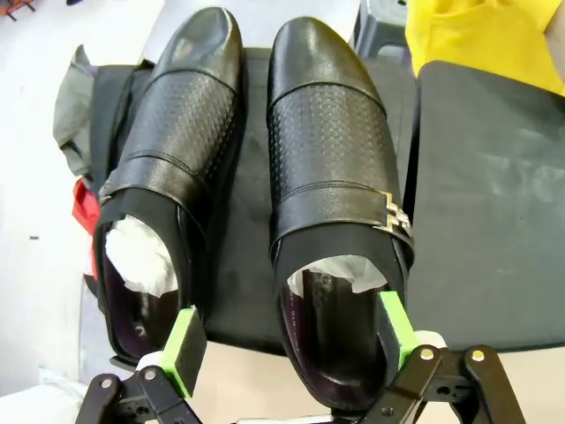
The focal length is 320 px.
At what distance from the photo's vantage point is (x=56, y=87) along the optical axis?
157.2 centimetres

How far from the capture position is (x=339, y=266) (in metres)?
0.16

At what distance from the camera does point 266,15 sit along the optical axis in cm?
144.0

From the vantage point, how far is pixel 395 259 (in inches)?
6.37

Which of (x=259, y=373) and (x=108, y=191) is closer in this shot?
(x=108, y=191)

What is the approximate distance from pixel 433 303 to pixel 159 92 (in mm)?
269

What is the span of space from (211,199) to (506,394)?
186 millimetres

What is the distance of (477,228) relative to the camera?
235 millimetres

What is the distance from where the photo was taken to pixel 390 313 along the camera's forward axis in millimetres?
115

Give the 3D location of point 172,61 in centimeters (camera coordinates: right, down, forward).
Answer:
(-8.2, -11.5, 20.8)

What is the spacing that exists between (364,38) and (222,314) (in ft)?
3.47

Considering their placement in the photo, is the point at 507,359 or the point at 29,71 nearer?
the point at 507,359

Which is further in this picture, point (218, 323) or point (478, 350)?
point (218, 323)

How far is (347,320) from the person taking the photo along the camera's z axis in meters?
0.17

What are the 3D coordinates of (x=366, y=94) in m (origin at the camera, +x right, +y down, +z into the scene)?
(0.055, -0.081, 0.197)

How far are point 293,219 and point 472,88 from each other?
199mm

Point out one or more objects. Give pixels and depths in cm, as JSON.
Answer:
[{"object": "black stand", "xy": [494, 195], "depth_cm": 23.0}]

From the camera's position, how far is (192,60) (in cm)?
20.8
